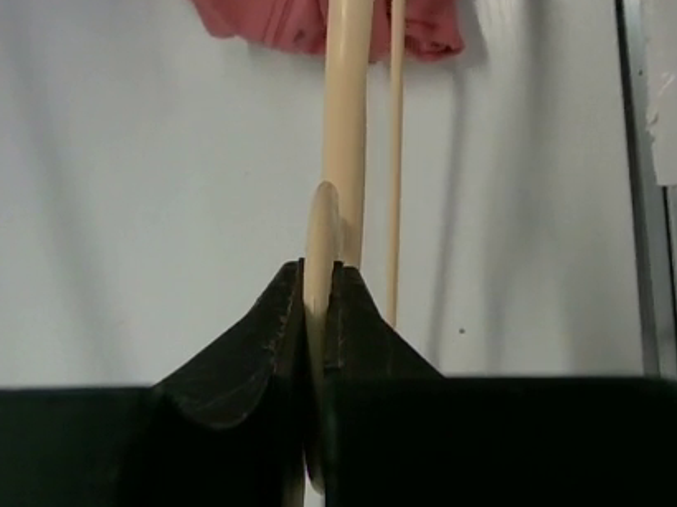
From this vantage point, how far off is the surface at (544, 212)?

33.2 cm

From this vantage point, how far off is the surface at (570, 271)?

33.5 cm

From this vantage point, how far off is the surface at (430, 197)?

35.5 cm

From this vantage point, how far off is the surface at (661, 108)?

29.2 cm

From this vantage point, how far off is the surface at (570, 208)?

32.6 cm

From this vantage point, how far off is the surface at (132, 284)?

46.0 cm

